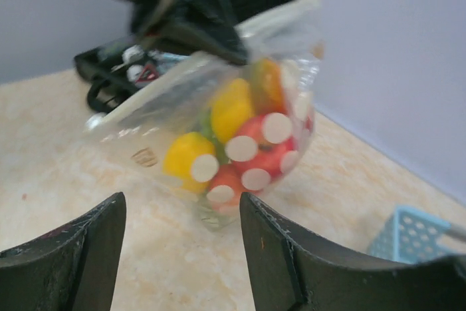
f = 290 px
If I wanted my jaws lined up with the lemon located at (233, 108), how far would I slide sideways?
Right: 1.7 in.
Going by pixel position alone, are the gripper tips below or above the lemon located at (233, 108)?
Below.
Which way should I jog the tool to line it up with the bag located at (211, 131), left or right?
Right.
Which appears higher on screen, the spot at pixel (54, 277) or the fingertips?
The fingertips.
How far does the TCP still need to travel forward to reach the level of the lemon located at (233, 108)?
5.0 in.
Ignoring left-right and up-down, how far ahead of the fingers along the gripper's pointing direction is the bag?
4.5 in.
